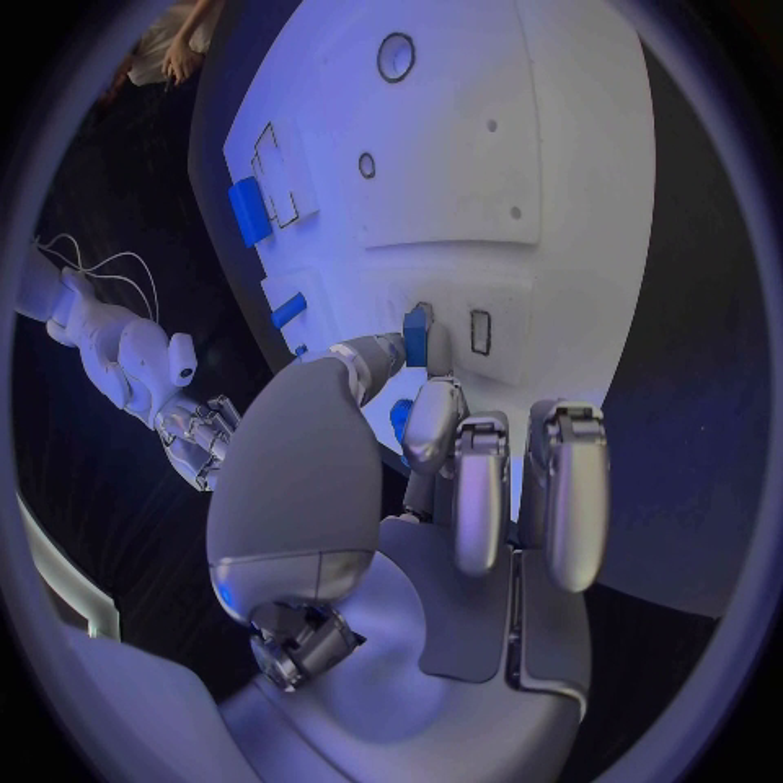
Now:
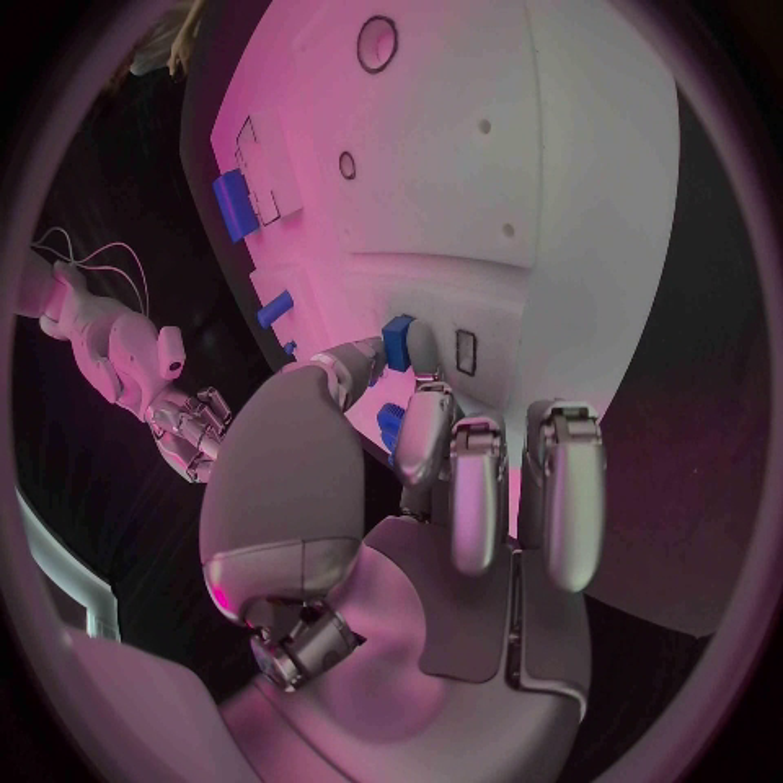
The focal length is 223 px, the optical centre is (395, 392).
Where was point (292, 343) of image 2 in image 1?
[303, 347]
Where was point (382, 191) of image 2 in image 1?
[400, 187]
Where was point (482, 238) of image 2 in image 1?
[492, 223]
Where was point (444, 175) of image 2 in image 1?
[457, 169]
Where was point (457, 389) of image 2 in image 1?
[471, 373]
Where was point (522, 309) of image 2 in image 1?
[531, 285]
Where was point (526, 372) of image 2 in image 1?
[537, 347]
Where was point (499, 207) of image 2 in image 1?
[507, 194]
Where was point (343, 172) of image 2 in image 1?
[362, 171]
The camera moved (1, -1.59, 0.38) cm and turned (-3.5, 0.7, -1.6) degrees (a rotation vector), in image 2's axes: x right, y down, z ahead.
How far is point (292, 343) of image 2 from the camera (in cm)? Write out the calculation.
Same point in image 1: (303, 347)
Lens distortion: small
With the camera's turn undone = (303, 347) rotated by (3.5, -0.7, 1.6) degrees = (300, 330)
Shift in y = 330 - 343 = -13 px
Pixels from centre = 330 - 392 = -62 px
Depth = (focal length × move down - pixels from centre × move ahead) / shift = (223 × (-1.59) - (-62) × 0.38) / (-13) = (-354.57 - (-23.56)) / (-13) = -331.01 / (-13) = 25.5 cm
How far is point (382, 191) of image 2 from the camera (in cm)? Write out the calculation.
Same point in image 1: (400, 187)
Lens distortion: too large to triangulate
Depth ≈ 8.8 cm
